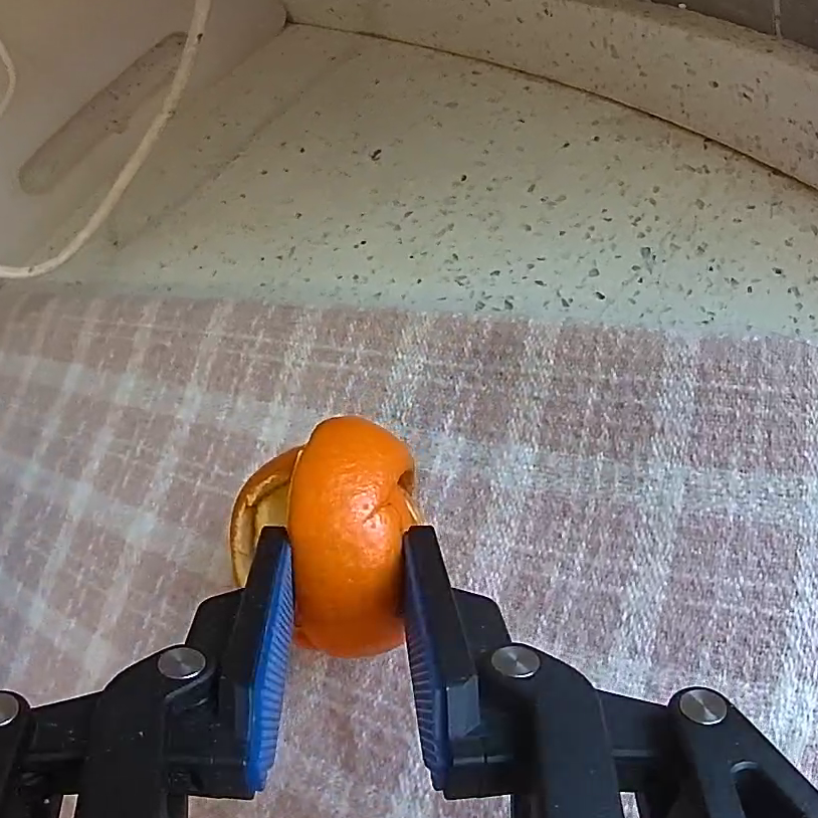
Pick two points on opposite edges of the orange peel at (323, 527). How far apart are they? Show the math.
Physical span ≈ 4.6 cm
Opposite edges: (306, 647), (340, 417)
Span in the image = √((340 − 306)² + (647 − 417)²) = 232 px
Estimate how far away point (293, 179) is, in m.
0.275
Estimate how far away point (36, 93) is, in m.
0.307
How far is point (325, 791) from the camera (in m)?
0.135
